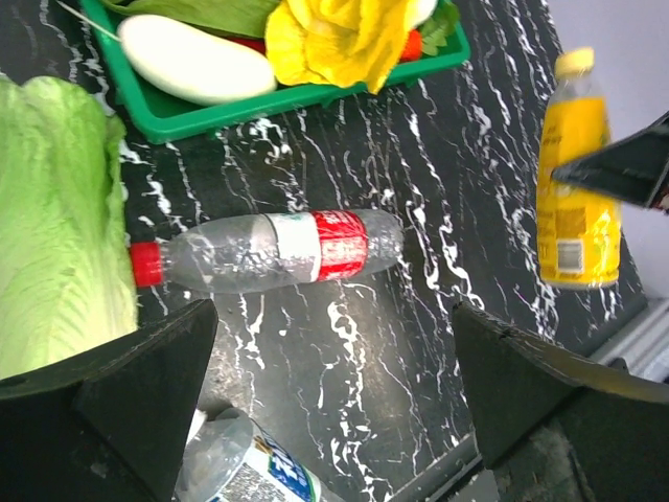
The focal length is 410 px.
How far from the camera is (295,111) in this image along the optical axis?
409 mm

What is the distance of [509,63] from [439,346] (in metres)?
0.434

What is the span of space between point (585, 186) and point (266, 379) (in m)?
0.331

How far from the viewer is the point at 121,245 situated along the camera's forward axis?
267mm

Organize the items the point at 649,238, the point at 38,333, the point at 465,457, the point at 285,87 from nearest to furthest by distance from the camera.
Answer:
the point at 38,333
the point at 285,87
the point at 465,457
the point at 649,238

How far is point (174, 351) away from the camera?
4.39 inches

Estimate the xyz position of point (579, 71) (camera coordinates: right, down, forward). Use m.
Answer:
(0.224, -0.168, 0.370)

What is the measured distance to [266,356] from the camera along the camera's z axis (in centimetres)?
36.0

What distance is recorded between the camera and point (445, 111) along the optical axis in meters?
0.515

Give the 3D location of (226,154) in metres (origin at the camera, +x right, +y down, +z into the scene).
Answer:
(-0.099, -0.091, 0.368)

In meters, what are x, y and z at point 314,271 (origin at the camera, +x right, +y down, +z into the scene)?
(-0.018, 0.014, 0.334)

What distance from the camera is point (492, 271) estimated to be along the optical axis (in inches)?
20.33

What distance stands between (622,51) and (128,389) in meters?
0.861

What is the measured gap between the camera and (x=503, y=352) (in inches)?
4.09

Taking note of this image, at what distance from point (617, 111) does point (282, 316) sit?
69.7 centimetres

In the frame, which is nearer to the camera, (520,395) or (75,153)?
(520,395)

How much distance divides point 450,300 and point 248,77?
318mm

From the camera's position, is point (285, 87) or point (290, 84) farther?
point (285, 87)

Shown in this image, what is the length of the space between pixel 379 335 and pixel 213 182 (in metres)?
0.221

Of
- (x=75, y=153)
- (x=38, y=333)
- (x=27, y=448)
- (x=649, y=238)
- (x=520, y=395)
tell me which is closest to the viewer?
(x=27, y=448)

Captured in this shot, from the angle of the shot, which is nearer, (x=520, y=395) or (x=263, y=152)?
(x=520, y=395)

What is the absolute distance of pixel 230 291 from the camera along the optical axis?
1.042 feet

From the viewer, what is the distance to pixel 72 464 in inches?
2.82
